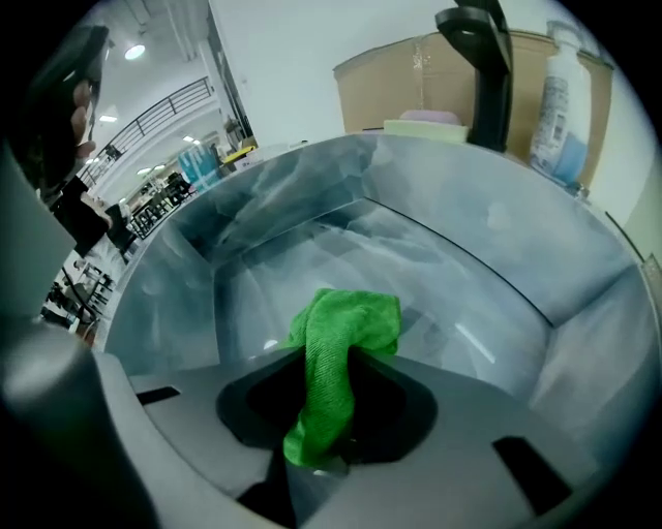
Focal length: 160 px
Query: Identify the one closer to the camera: the spot at pixel (368, 137) or the spot at pixel (453, 190).
Result: The spot at pixel (453, 190) is nearer the lens.
Query: Checking: how far is the spot at pixel (427, 143) from my camera right now?
Result: Around 145 mm.
Query: Tell me by how much the spot at pixel (341, 223) is farther from the camera than the spot at pixel (209, 342).
Result: The spot at pixel (341, 223) is 130 mm farther back.
Query: How far off is the spot at pixel (439, 182) from whoever took this picture?
Result: The camera is 165 mm from the spot at pixel (439, 182).
Query: Find the depth of the spot at pixel (409, 269).
Result: The spot at pixel (409, 269) sits about 184 mm away.
Query: Any idea how far the spot at pixel (427, 143) is from the spot at pixel (341, 223)?
Result: 179 mm or so.
